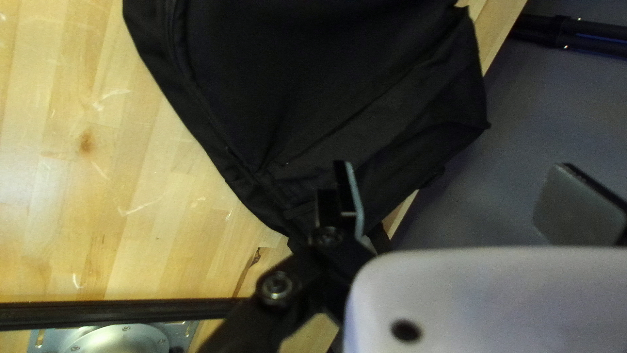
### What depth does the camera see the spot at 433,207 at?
About 74.2 centimeters from the camera.

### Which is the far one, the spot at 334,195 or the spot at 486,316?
Looks like the spot at 334,195.

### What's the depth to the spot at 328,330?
I'd say 63.6 centimeters.

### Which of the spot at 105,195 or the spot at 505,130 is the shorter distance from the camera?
I'd say the spot at 105,195.

